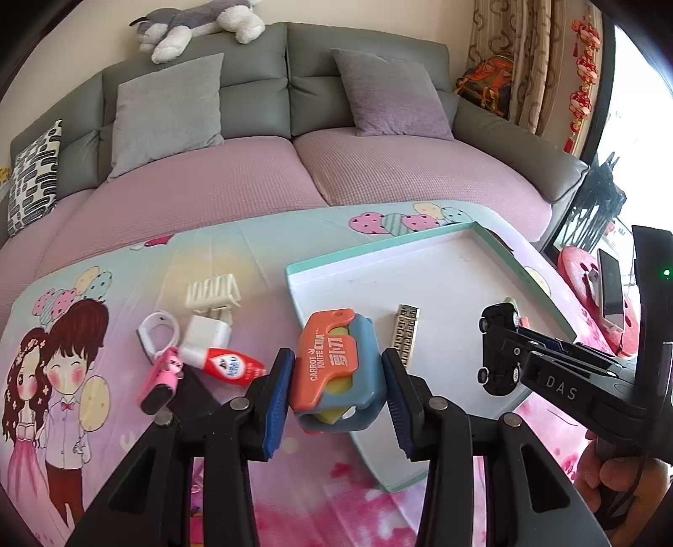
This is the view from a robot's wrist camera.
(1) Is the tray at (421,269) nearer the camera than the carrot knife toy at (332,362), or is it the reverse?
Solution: the carrot knife toy
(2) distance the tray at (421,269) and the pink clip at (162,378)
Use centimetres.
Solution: 29.8 centimetres
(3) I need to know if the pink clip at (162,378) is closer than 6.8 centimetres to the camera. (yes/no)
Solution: no
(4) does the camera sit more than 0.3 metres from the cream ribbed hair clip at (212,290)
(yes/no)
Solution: no
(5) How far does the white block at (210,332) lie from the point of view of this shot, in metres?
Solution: 0.213 metres
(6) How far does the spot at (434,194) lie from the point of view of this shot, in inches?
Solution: 19.8 inches
